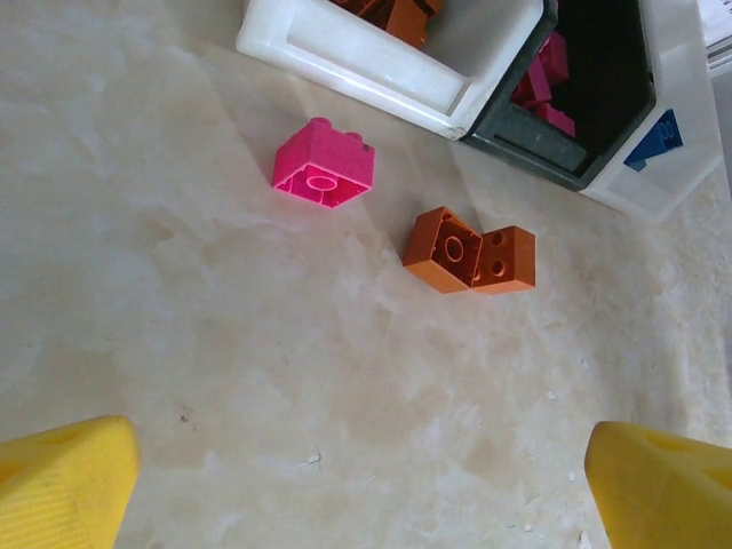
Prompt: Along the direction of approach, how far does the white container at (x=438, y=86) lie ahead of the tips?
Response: 15.8 centimetres

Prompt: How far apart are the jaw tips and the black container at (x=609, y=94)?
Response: 29.3 centimetres

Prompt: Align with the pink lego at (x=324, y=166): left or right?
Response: left

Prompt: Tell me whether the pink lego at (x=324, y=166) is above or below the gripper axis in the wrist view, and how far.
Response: 3.5 centimetres up

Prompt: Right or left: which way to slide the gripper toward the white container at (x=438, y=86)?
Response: right

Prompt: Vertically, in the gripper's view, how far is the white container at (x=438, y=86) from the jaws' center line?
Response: 6.1 centimetres up

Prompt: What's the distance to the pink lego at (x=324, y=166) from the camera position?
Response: 17.3 centimetres

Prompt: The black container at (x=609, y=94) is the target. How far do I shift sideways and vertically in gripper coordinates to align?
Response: 15.8 centimetres right; 5.3 centimetres up

